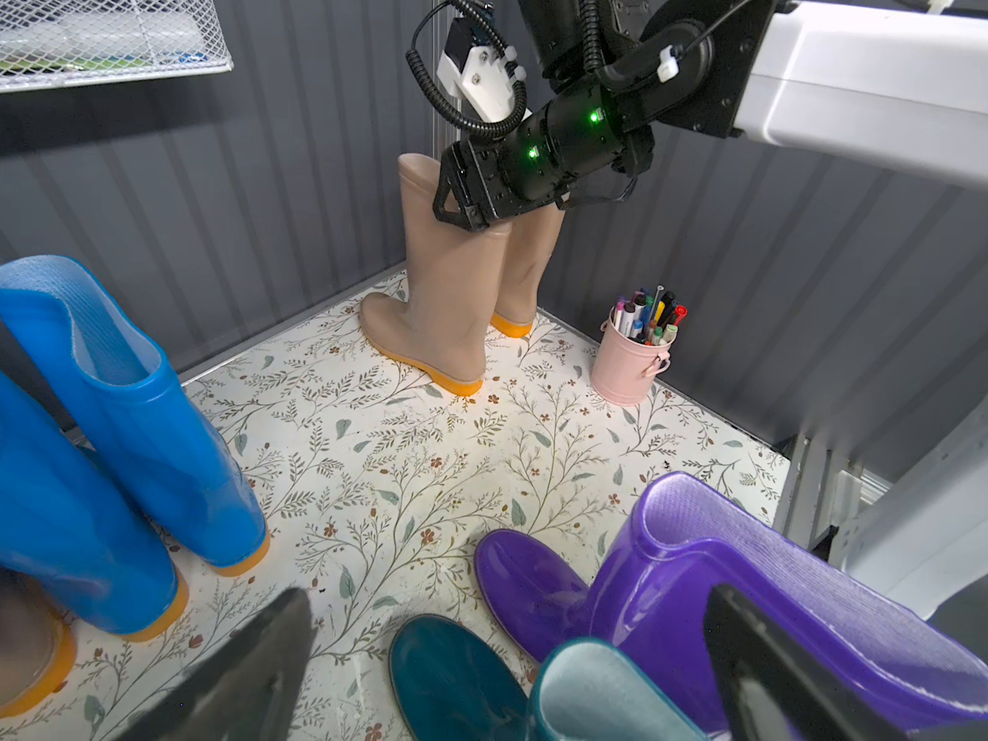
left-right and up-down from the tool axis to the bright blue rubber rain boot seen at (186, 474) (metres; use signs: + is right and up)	[-0.227, -0.108]
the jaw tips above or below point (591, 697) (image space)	above
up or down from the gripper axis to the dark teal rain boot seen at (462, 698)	down
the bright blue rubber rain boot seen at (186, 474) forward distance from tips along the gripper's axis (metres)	0.170
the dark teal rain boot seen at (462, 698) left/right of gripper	left
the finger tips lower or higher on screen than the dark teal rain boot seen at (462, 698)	higher
